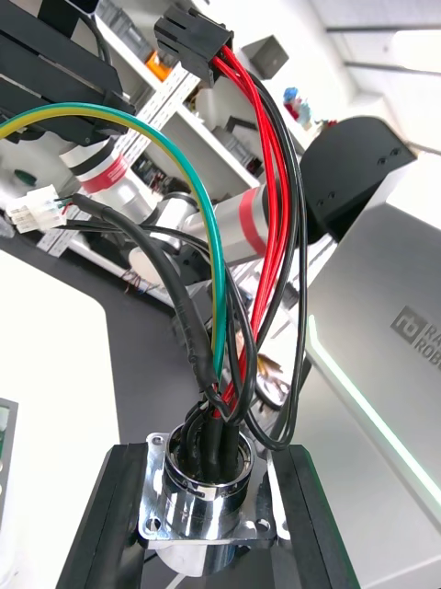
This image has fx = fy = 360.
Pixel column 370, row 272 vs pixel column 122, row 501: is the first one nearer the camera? No
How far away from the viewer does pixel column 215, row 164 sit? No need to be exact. 2946 millimetres
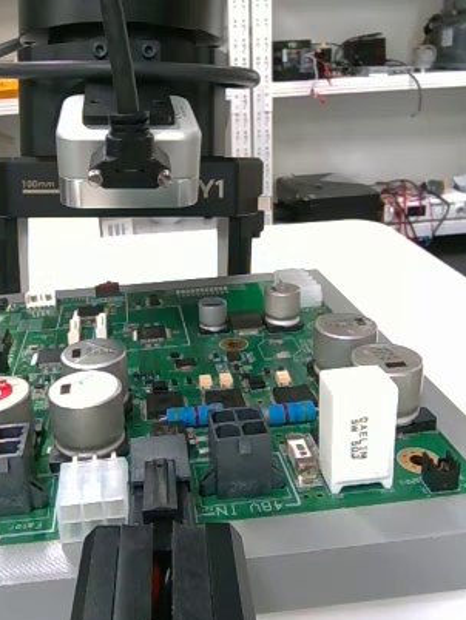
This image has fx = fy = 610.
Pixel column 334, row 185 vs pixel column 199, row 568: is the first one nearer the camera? No
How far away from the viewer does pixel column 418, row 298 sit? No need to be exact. 591 millimetres
